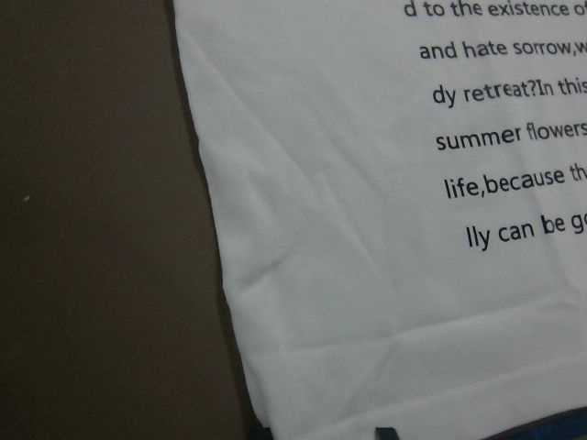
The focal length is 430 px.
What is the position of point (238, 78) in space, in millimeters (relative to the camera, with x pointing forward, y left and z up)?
(176, 23, 60)

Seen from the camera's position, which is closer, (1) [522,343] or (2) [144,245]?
(2) [144,245]

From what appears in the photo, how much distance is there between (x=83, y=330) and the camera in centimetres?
14.6

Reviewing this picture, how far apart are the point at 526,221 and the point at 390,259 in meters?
0.07

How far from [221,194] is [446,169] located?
0.10m

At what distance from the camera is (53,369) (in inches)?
5.57

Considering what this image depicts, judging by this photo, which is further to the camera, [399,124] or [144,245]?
[399,124]

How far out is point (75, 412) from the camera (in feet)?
0.46

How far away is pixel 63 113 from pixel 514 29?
0.696 feet

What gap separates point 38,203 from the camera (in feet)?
0.49

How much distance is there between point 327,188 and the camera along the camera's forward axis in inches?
6.90

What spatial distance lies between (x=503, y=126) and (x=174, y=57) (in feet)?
0.49

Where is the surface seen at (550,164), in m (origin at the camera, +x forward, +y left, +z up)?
(0.203, -0.122, 0.028)

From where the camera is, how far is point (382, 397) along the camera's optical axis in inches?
6.44

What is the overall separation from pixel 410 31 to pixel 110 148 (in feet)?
0.47

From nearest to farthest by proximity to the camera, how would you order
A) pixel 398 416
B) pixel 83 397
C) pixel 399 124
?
pixel 83 397, pixel 398 416, pixel 399 124

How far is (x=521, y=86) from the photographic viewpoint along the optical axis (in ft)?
0.68

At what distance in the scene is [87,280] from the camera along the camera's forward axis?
14.9 centimetres

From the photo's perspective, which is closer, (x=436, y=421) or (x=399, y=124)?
(x=436, y=421)

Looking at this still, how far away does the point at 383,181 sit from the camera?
18.2 centimetres

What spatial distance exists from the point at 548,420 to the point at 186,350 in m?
0.15

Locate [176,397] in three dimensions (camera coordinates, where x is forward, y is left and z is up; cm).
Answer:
(14.9, 4.1, -6.1)

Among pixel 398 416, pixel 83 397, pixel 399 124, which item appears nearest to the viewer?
pixel 83 397
